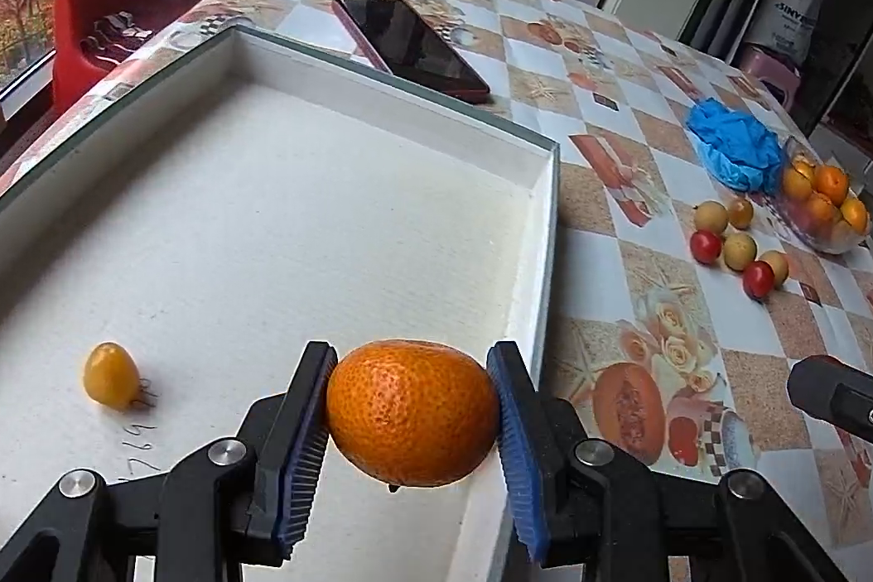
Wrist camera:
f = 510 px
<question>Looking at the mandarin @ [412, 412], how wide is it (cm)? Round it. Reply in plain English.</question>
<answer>The span of the mandarin @ [412, 412] from edge to edge is 4 cm.</answer>
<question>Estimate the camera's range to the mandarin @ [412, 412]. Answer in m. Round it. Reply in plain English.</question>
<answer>The z-distance from the camera to the mandarin @ [412, 412] is 0.09 m.</answer>
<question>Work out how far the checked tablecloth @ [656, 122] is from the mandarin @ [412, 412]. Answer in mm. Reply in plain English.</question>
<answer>The checked tablecloth @ [656, 122] and the mandarin @ [412, 412] are 435 mm apart.</answer>
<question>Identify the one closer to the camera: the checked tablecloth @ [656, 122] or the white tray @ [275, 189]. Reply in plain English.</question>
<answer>In the comparison between the checked tablecloth @ [656, 122] and the white tray @ [275, 189], the closer to the camera is the white tray.</answer>
